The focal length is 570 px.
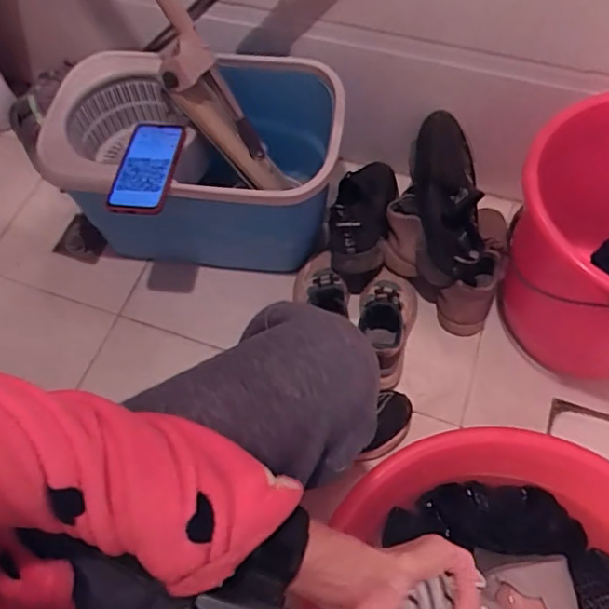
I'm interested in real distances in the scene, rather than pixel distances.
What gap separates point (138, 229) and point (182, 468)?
2.197 feet

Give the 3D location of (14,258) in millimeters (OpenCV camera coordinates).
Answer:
(-556, -88, 1083)

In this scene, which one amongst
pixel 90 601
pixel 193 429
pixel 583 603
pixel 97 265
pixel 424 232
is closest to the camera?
pixel 193 429

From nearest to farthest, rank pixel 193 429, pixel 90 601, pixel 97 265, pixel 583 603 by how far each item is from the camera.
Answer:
pixel 193 429 → pixel 90 601 → pixel 583 603 → pixel 97 265

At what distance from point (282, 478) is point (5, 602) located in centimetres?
20.7

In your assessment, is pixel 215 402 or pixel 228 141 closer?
pixel 215 402

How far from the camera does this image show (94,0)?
102.2 cm

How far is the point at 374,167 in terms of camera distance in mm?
1114

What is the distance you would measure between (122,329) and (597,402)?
32.02 inches

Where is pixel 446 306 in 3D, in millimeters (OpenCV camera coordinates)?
(240, 4, 956)

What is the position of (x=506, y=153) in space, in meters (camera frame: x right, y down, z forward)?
(0.362, -0.271, 1.018)

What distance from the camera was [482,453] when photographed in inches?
29.12

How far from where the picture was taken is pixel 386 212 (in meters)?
0.997

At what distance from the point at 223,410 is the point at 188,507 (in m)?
0.073

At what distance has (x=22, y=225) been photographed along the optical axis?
1128 mm

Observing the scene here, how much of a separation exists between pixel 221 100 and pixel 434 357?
0.538 meters

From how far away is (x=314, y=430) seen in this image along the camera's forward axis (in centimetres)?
40.7

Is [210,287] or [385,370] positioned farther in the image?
[210,287]

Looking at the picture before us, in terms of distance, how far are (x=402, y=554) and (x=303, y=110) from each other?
77.4 cm

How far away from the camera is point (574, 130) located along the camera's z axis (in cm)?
85.2

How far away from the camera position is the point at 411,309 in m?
0.981

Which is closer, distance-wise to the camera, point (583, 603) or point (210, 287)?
point (583, 603)

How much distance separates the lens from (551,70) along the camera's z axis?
2.865 ft
